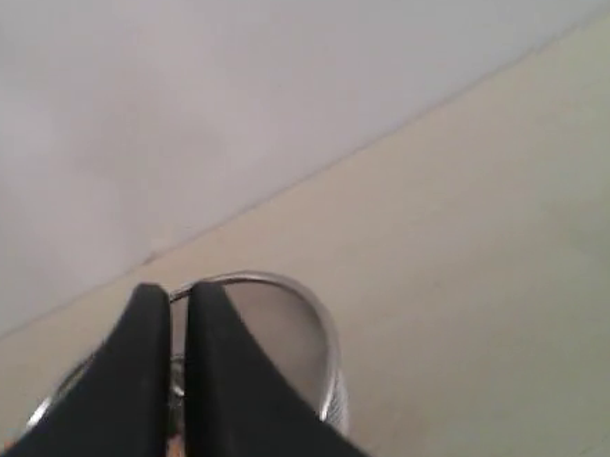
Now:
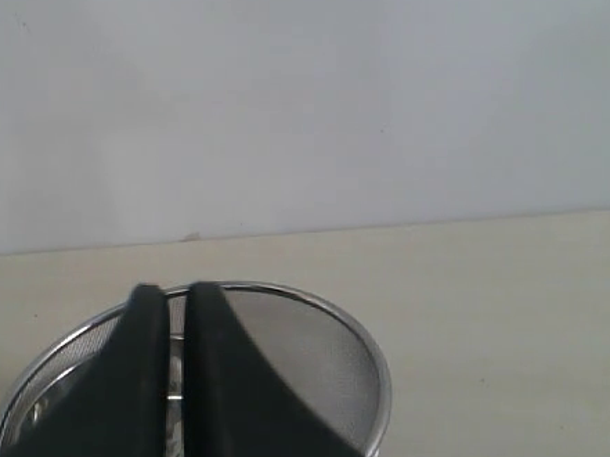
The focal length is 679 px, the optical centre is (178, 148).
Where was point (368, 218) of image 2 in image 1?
[300, 174]
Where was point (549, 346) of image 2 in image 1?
[485, 228]
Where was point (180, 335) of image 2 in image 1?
on the gripper
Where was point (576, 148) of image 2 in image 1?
[451, 36]
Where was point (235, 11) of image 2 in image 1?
[97, 37]
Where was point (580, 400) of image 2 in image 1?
[524, 268]
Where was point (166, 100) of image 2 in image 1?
[71, 143]
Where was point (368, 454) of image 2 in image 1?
[330, 407]
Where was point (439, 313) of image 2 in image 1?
[384, 237]
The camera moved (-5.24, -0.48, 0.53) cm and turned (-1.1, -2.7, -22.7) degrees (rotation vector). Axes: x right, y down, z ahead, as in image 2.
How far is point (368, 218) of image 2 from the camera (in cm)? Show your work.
Same point in image 1: (300, 174)
Lens distortion: small
With the camera's turn undone = (300, 174) rotated by (1.1, 2.7, 22.7) degrees = (315, 213)
Disparity in x = 315 - 368 = -53 px
Pixels from centre = 315 - 178 = 137 px
Depth = (focal length * move right - pixels from centre * move ahead) / disparity = (679 * (-5.24) - 137 * 0.53) / (-53) = (-3557.96 - 72.61) / (-53) = -3630.57 / (-53) = 68.5 cm
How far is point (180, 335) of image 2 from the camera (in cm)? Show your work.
Same point in image 1: it moves with the camera, so can't triangulate
Depth: about 10.2 cm
